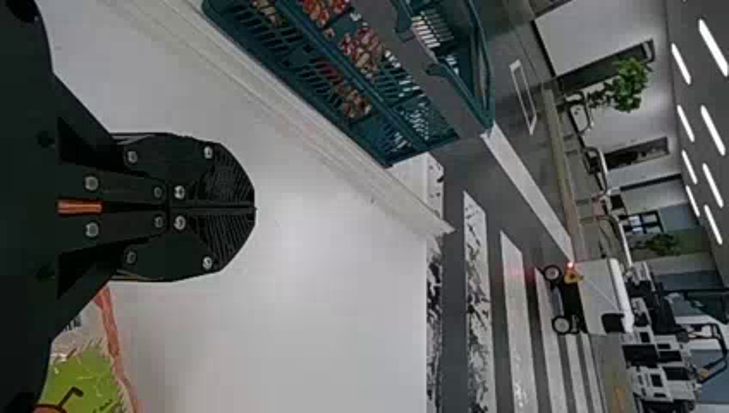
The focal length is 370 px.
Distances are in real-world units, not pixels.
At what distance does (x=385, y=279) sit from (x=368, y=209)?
3.64 inches

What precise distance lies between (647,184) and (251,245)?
1626.0 centimetres

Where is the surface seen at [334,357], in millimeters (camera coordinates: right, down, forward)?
(-36, 153, 374)

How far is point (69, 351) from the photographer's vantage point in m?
0.21

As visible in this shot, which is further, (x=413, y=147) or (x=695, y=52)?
(x=695, y=52)

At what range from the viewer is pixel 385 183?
478 mm

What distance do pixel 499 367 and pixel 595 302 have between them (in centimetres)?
181.9

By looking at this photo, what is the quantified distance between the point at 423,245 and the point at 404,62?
0.29 metres

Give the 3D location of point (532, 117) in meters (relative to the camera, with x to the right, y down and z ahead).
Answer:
(2.651, -1.427, 6.101)

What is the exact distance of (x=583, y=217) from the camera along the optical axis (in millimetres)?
6638

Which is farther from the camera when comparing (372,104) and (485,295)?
(485,295)

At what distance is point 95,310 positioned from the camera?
0.22 metres

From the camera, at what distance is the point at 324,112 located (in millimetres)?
446

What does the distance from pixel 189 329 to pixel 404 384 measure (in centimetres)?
28.1

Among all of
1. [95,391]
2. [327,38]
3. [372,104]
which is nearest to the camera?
[95,391]

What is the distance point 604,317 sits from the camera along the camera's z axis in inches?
144.72

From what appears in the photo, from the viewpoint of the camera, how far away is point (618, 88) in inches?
282.00

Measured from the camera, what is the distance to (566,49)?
32.092 ft

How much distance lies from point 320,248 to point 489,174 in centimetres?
327.8

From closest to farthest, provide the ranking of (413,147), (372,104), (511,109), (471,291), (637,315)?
(372,104) < (413,147) < (471,291) < (511,109) < (637,315)

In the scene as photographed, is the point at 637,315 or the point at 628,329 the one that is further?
the point at 637,315

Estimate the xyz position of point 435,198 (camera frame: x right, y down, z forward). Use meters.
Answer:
(0.423, -0.040, 2.421)

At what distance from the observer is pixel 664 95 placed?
10.20 m
